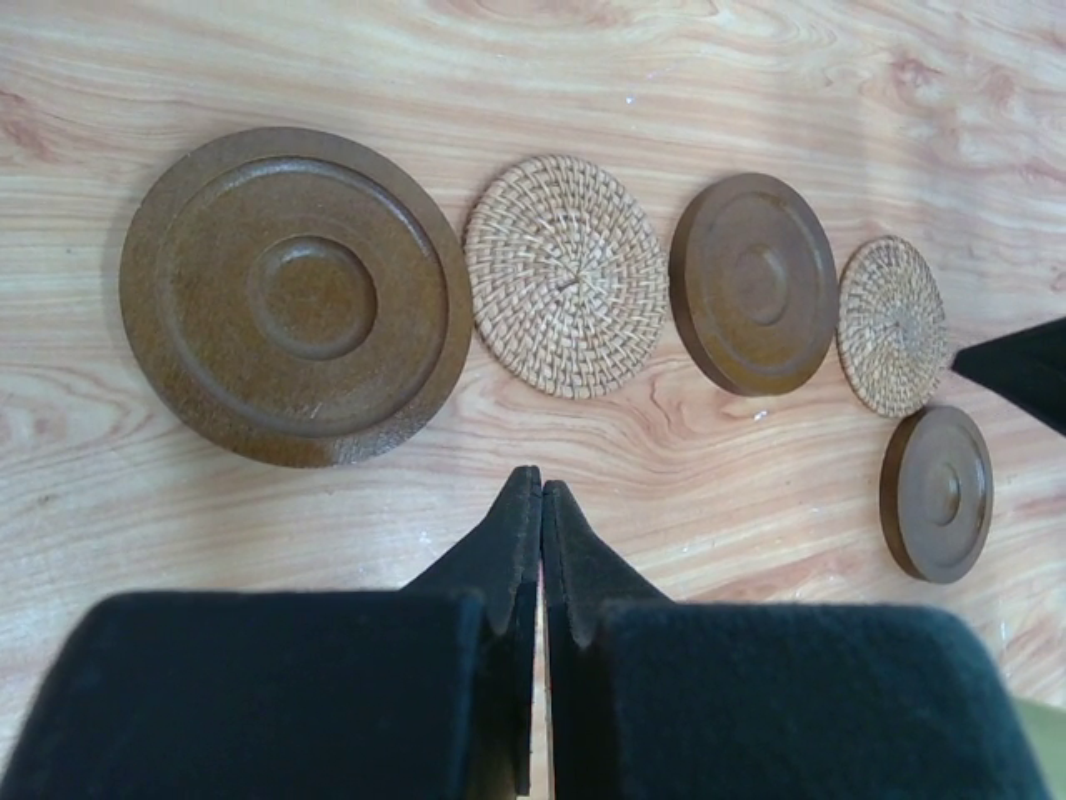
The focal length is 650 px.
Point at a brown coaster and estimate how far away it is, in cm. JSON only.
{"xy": [293, 287], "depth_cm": 20.9}
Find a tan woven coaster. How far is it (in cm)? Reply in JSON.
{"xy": [563, 254], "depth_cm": 26.3}
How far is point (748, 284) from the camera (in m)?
0.315
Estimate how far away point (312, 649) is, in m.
0.032
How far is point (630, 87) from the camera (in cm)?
29.0
